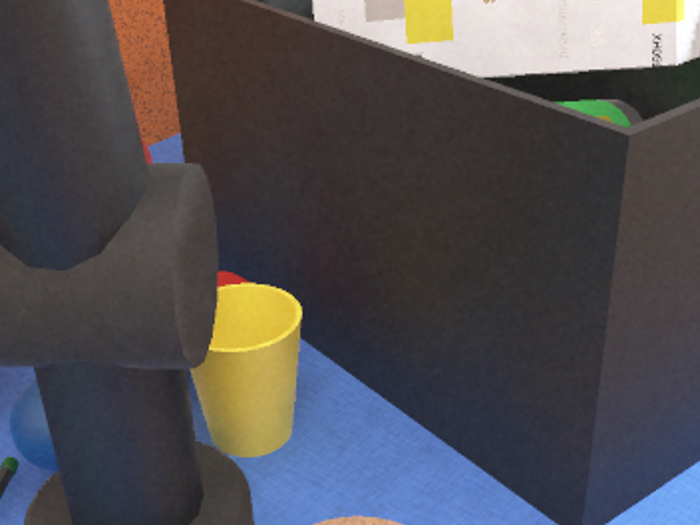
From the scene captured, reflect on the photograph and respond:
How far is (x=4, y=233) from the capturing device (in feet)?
1.253

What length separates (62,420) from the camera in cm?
43.5

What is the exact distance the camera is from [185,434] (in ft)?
1.524

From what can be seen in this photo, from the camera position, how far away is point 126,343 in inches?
15.71

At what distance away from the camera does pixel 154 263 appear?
38.5 cm

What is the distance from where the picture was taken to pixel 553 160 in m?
0.443

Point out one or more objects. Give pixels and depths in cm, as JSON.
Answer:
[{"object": "box", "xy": [531, 4], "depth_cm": 57.9}]

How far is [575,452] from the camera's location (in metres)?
0.496

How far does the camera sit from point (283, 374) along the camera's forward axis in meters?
0.555
